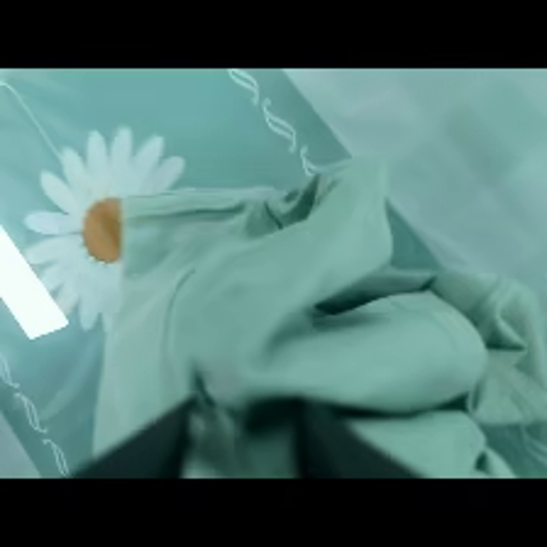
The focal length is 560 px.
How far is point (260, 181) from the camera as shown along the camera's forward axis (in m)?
0.299

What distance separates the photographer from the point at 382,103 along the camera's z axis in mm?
278

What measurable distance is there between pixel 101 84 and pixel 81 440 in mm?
219

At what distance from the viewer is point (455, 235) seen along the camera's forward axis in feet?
0.876

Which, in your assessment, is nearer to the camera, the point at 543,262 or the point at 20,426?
the point at 543,262

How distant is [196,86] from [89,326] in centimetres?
15.4

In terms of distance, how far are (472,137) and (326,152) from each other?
69 millimetres

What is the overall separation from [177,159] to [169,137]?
1.4 centimetres

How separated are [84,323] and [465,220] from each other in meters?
0.223

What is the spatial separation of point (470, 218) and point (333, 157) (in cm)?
7.3

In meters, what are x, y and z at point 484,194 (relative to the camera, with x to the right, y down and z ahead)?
(0.115, -0.051, 0.261)

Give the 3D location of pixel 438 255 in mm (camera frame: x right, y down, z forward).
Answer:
(97, -24, 270)

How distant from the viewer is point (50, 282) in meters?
0.352

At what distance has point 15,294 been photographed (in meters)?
0.363

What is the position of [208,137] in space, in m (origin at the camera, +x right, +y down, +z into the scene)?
(-0.016, -0.092, 0.310)

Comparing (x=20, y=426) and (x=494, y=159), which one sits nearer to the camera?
(x=494, y=159)

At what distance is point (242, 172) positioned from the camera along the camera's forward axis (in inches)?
11.91

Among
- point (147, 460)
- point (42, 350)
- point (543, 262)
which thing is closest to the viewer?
point (147, 460)

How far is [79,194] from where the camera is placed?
1.118ft

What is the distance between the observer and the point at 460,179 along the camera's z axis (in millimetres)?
264

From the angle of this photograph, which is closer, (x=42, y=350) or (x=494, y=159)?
(x=494, y=159)

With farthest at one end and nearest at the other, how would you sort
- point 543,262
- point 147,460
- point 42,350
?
1. point 42,350
2. point 543,262
3. point 147,460

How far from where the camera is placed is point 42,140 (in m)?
0.348
